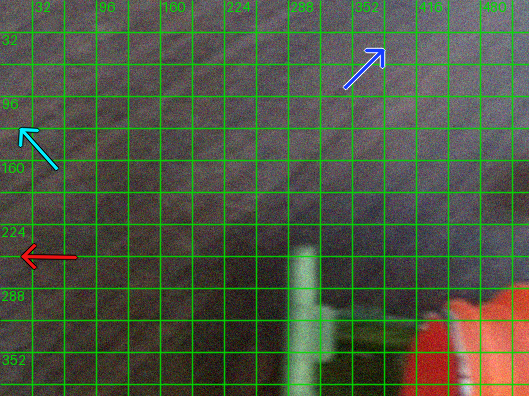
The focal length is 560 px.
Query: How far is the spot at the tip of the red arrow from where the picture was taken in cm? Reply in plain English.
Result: The distance from the camera to the spot at the tip of the red arrow is 11.9 cm.
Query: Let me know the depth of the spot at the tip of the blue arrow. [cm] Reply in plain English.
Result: The picture puts the spot at the tip of the blue arrow at a depth of 17.6 cm.
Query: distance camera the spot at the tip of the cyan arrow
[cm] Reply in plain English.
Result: Looking through the camera, the spot at the tip of the cyan arrow is about 12.7 cm away.
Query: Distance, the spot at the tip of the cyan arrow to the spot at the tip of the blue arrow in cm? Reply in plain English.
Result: Going straight from the spot at the tip of the cyan arrow to the spot at the tip of the blue arrow covers 11.3 cm.
